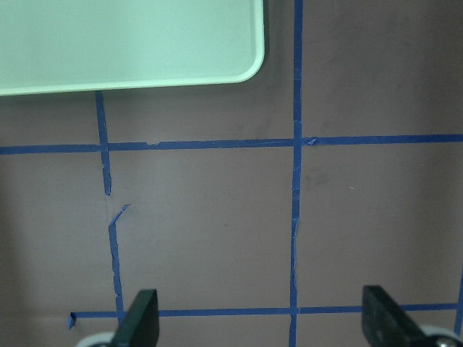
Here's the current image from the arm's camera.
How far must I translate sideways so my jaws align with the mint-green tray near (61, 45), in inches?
left 8.5 inches

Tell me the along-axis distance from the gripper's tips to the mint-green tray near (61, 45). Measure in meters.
0.255 meters

